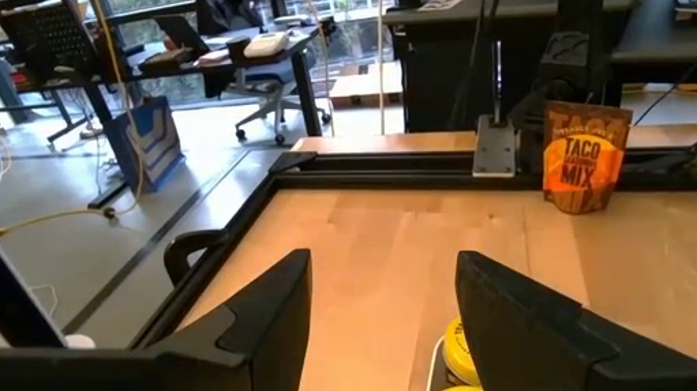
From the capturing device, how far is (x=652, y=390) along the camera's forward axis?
1.91 inches

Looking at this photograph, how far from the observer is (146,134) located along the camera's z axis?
8.772 feet

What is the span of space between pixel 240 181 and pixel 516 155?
2.234 m

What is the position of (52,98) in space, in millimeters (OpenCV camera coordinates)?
(-2767, -905, 3983)

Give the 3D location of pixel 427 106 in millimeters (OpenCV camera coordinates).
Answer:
(384, -433, 2170)

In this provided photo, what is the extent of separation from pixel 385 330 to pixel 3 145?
4.834 m

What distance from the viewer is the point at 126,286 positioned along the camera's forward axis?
6.337ft

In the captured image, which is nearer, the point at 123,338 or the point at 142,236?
the point at 123,338

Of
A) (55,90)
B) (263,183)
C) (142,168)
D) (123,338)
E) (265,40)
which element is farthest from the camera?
(142,168)

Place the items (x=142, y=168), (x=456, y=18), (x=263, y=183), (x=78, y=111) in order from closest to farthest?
(x=263, y=183), (x=456, y=18), (x=142, y=168), (x=78, y=111)

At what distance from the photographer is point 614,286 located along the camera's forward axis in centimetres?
40.2

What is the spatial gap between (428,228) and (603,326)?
45.6 centimetres

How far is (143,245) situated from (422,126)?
60.45 inches

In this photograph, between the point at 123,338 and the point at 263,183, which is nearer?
the point at 263,183

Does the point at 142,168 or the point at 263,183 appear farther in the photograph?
the point at 142,168

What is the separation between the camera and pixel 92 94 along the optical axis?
96.40 inches

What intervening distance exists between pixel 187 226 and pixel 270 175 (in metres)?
1.806

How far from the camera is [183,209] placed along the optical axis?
8.118 feet

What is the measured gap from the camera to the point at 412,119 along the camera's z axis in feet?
7.441

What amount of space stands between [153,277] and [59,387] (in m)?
2.146

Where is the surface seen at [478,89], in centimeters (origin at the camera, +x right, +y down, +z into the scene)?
(25.1, -20.7, 86.5)

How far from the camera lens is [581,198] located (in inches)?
19.20

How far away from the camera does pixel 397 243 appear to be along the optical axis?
50.5cm
